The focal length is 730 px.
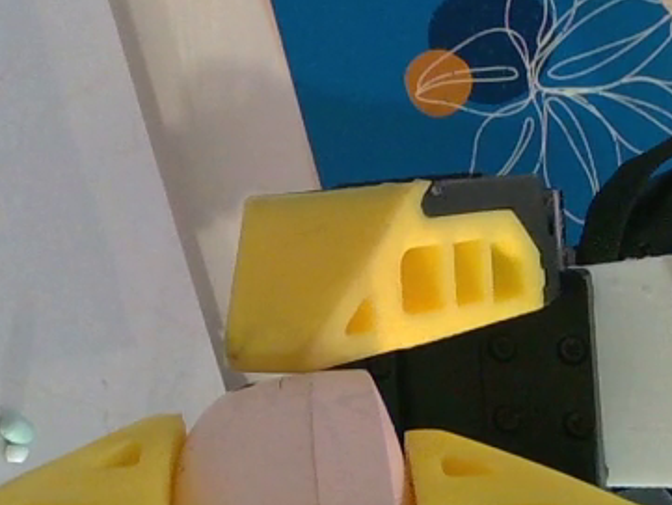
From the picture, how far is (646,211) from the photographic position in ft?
0.728

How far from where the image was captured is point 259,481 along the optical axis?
75 mm

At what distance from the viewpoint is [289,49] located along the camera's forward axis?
2.266 ft

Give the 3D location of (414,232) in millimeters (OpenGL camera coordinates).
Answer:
(12, 3, -117)

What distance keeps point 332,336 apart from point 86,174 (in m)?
0.482

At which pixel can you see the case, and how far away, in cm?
(291,463), 7.6 cm

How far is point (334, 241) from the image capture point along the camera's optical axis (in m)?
0.115

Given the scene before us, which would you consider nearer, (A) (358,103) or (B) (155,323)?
(B) (155,323)

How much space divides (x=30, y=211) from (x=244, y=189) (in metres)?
0.286

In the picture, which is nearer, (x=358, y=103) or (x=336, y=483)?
(x=336, y=483)

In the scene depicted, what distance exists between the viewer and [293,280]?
0.371 feet

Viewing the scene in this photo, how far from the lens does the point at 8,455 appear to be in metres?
0.409

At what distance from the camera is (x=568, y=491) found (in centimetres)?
7.8

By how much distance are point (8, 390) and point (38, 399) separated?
2.7cm

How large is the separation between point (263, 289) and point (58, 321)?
405mm

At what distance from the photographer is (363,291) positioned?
0.110 metres

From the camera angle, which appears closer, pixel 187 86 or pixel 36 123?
pixel 36 123

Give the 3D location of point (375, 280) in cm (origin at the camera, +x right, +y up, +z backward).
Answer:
(0.6, -0.4, -11.1)
